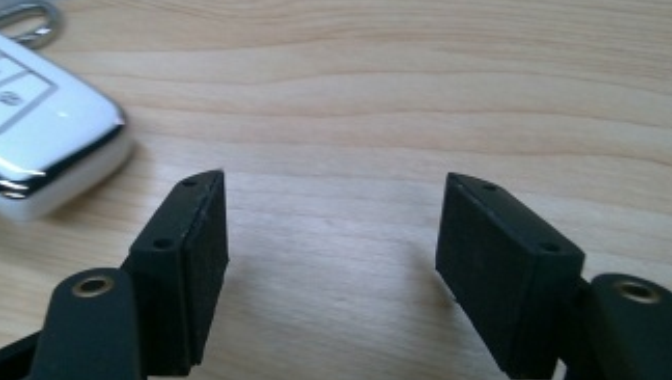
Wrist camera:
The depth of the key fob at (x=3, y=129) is 9.9 centimeters.
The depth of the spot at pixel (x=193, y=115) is 13.4 centimeters.
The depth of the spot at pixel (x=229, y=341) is 10.3 centimeters.
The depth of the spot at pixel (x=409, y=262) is 11.6 centimeters.
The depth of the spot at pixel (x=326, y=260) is 11.4 centimeters.
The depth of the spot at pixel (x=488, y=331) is 8.0 centimeters.
